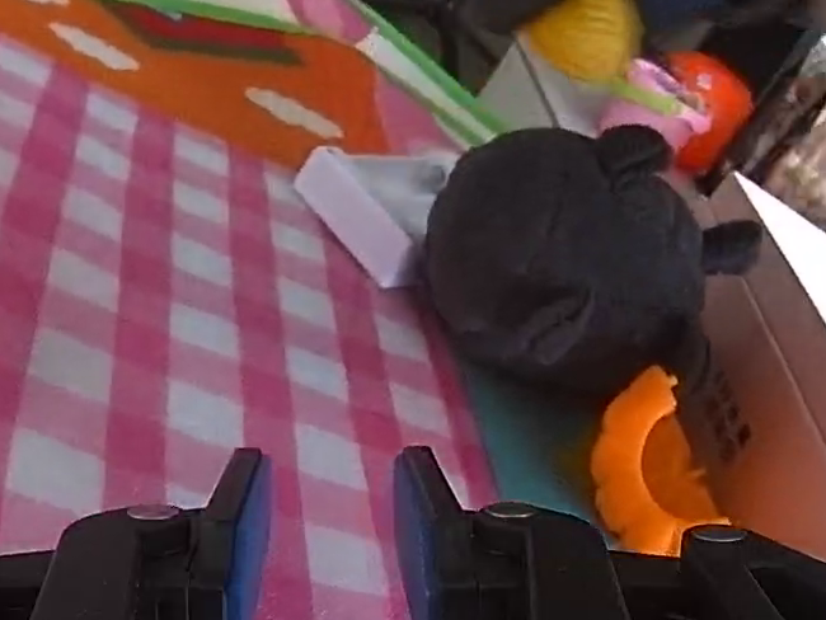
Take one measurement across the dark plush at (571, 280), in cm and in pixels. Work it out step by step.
Physical size ≈ 7.7 cm
Edges: (528, 382), (639, 127)
Size in the image = √((639 - 528)² + (382 - 127)²) = 278 px
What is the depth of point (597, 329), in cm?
24.2
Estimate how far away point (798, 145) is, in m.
0.885
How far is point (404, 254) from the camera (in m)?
0.280
